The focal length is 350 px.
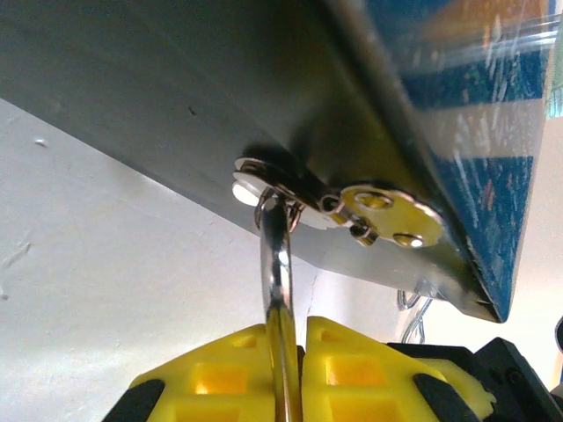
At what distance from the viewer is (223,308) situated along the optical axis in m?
0.134

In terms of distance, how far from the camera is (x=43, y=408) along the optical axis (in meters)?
0.089

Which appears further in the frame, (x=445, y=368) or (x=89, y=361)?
(x=445, y=368)

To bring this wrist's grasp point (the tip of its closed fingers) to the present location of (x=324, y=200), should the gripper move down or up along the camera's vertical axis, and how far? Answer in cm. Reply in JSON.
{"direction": "up", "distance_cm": 3.7}

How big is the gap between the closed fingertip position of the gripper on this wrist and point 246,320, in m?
0.056

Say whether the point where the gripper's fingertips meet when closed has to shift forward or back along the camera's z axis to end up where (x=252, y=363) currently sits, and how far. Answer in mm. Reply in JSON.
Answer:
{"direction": "back", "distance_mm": 25}

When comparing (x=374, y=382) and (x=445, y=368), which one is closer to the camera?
(x=374, y=382)

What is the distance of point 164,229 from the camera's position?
0.110 meters

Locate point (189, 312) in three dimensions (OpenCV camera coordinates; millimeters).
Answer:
(-33, 36, 122)

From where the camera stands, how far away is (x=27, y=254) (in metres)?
0.082

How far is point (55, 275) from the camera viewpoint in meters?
0.087

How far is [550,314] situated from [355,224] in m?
0.620

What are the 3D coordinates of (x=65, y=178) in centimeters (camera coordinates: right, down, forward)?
(-5.5, -0.8, 8.7)

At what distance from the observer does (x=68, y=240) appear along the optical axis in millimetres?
89

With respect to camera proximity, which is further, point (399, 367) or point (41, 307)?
point (41, 307)

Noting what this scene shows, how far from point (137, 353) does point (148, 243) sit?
0.115ft

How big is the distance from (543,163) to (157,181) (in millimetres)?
677

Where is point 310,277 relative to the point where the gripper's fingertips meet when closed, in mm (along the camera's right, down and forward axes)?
(13, 0, 85)

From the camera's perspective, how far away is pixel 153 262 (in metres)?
0.109

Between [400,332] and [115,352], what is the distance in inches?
10.19

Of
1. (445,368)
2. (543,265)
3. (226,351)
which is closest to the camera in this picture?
(226,351)

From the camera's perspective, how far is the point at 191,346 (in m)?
0.124

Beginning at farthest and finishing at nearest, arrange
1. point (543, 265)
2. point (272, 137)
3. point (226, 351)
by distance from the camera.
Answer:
point (543, 265)
point (226, 351)
point (272, 137)

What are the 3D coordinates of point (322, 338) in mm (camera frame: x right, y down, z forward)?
(9, 30, 81)

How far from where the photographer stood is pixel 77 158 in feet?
0.289

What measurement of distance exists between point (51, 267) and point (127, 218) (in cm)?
2.3

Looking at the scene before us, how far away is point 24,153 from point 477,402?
6.06 inches
